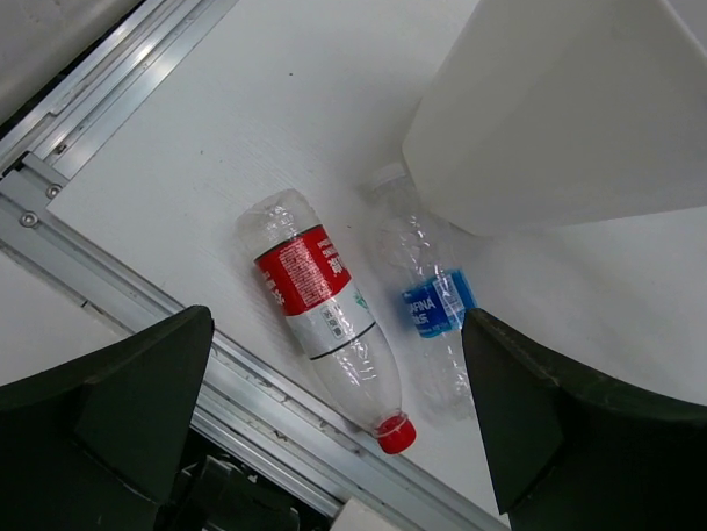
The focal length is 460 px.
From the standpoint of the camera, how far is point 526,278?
0.463 metres

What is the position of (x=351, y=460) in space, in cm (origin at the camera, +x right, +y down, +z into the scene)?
(-0.2, 17.0, 39.7)

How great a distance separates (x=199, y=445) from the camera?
0.359 metres

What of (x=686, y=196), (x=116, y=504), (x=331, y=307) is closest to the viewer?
(x=116, y=504)

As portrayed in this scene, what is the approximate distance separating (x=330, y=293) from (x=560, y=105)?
7.94 inches

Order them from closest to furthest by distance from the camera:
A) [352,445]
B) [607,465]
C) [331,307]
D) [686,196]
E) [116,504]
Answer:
[607,465] < [116,504] < [686,196] < [331,307] < [352,445]

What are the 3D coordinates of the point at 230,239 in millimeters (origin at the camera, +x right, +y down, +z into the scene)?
(-106, -22, 392)

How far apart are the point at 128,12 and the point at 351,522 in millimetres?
501

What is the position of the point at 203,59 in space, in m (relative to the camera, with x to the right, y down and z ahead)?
(-0.134, -0.183, 0.403)

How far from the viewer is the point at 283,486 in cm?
38.1

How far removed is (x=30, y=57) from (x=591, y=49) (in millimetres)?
418

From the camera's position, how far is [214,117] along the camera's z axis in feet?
1.312

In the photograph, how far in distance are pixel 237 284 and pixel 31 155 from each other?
0.198m

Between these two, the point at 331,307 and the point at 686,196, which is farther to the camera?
the point at 331,307

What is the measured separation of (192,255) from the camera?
38.3cm

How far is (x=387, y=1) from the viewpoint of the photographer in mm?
458

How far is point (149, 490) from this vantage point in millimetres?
107

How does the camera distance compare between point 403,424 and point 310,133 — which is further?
point 310,133

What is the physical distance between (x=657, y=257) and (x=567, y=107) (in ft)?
1.250

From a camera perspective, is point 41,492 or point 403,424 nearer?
point 41,492

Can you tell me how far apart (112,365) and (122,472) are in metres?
0.023

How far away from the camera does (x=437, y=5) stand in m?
0.473

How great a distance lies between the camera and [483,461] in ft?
1.403
